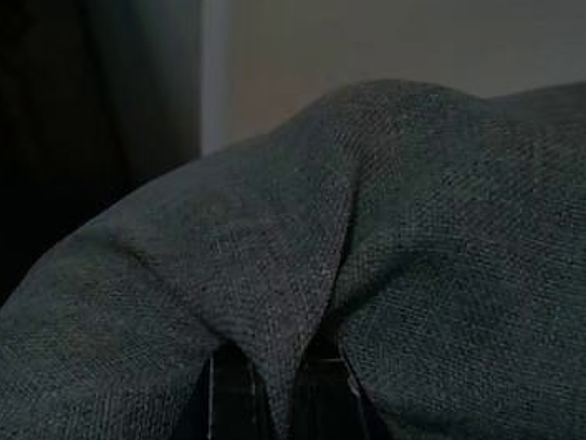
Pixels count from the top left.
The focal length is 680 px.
Estimate the real-world distance between the surface at column 451, row 303 and the surface at column 457, row 371.

roughly 1.1 cm

How far into the scene is the surface at column 381, row 326, counting from the camera?

roughly 10.9 cm

What's the distance from my viewpoint to the surface at column 235, row 22?

roughly 40.6 cm

What's the camera depth reading for the surface at column 457, row 371?

roughly 10.6 cm

I need the actual distance from the surface at column 235, row 22 to the surface at column 338, row 265, not the on-screen one.

roughly 32.6 cm

